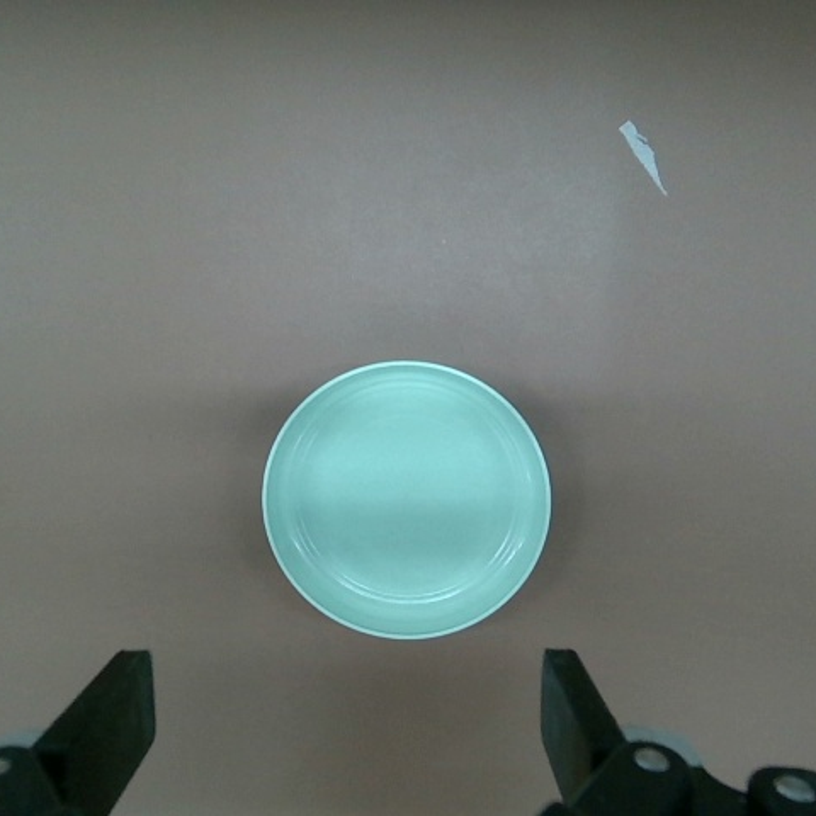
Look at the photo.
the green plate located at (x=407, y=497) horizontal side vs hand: Right
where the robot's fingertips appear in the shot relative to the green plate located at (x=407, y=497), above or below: Below
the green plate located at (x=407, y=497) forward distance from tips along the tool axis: 0.312 meters
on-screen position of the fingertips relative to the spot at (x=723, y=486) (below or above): Below
